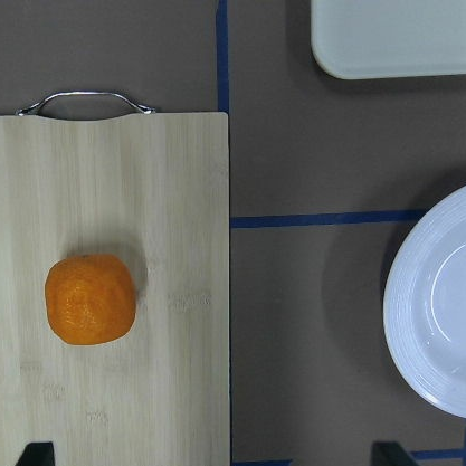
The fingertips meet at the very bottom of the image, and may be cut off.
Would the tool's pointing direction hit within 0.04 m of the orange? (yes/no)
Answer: No.
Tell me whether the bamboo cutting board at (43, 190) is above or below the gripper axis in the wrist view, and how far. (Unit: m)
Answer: 0.093 m up.
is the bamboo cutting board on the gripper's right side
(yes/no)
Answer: No.
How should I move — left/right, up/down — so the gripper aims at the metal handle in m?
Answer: 0.128 m left and 0.159 m up.
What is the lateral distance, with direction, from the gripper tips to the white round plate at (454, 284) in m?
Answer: 0.247 m right.
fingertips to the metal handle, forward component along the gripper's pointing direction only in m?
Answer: 0.294 m.
